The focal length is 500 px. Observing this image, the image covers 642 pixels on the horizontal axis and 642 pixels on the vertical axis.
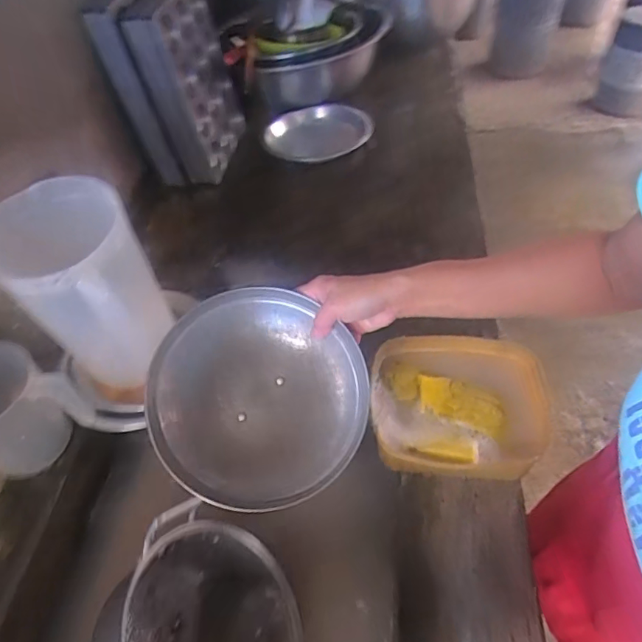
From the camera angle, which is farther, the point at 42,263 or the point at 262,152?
the point at 262,152

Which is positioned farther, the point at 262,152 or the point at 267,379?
the point at 262,152

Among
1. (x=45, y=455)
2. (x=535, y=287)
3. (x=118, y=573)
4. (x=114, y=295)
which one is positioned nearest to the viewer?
(x=535, y=287)

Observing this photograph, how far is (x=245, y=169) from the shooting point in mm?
966

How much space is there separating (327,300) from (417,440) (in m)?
0.207

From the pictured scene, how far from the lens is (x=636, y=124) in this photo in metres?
2.407

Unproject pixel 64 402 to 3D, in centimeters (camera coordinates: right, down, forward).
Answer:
(-29.8, 9.5, 56.8)

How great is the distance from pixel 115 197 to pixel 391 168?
63.3cm

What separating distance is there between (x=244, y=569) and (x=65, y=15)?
83.6cm

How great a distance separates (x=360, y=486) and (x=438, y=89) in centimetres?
109.5

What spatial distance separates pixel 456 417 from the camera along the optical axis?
0.577m

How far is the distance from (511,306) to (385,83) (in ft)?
3.038

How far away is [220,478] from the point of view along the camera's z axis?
0.470 metres

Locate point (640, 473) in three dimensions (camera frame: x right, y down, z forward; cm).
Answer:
(18.4, 8.8, 28.8)

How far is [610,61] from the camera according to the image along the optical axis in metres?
2.344

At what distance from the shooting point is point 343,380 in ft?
1.655

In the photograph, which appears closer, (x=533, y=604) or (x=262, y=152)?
(x=533, y=604)

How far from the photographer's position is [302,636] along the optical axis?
0.559 meters

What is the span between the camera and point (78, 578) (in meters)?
0.649

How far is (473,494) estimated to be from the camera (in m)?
0.574

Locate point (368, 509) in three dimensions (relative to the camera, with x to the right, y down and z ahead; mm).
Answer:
(63, 249, 652)

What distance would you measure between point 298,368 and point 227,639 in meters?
0.340

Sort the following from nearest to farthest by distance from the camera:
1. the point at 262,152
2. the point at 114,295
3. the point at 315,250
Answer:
the point at 114,295 → the point at 315,250 → the point at 262,152
